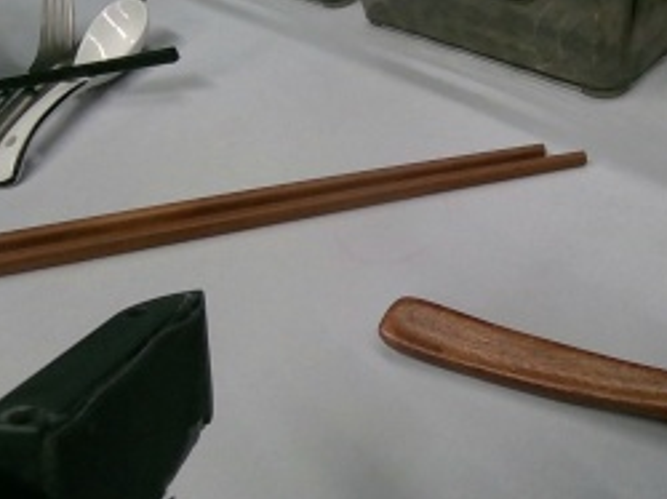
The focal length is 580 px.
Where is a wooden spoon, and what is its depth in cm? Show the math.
Position in the image: (558, 364)
Edges: (555, 399), (570, 345)
Size in the image = √((570 - 555)² + (399 - 345)²) = 56 px
Physical size ≈ 1.4 cm
Depth = focal length × physical size / size in the image = 580 × 1.4 / 56 = 14.5 cm
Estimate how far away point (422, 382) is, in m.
0.15
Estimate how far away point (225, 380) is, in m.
0.17
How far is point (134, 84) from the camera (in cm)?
30.3
